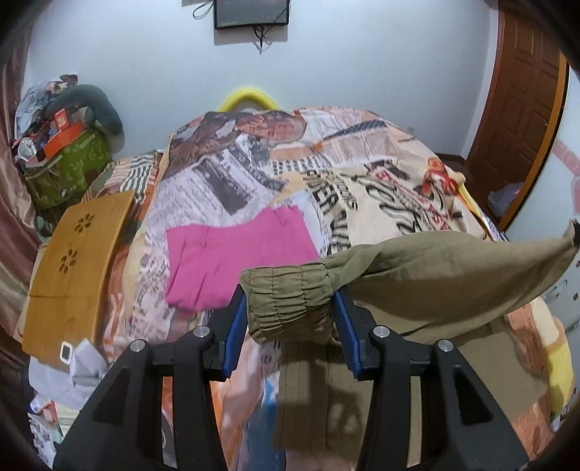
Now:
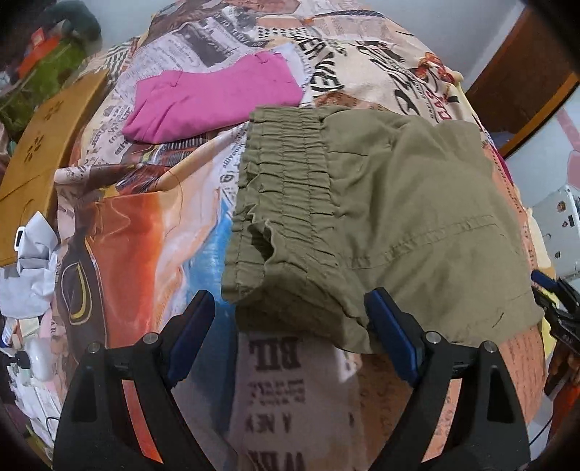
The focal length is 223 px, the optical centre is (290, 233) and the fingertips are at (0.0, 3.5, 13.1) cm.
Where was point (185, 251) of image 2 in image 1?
[242, 415]
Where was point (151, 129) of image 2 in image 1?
[191, 300]
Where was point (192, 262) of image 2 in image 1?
[249, 424]
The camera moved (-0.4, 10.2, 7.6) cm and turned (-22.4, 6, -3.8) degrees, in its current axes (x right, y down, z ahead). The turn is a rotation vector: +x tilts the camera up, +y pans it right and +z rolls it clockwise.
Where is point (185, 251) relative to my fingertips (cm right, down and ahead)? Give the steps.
Match in image 1: (242, 415)
Lens distortion: too large to triangulate
Depth by eye: about 16.2 cm
Right of the camera: about -8.3 cm
Down from the camera: about 1.4 cm
From the fingertips = (right, down, depth) - fingertips = (-8.3, 1.4, 16.2) - (0.0, 3.5, 13.1) = (-8.3, -2.1, 3.1) cm
Between the fingers? no
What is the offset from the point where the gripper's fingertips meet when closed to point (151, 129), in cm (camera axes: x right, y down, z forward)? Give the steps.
Match in image 1: (191, 300)
Lens distortion: too large to triangulate
Depth by eye: about 21.9 cm
Right of the camera: about -17.7 cm
Down from the camera: about -13.2 cm
From the fingertips = (right, down, depth) - fingertips = (-17.7, -13.2, 21.9) - (0.0, 3.5, 13.1) = (-17.7, -16.7, 8.8) cm
Between the fingers? no
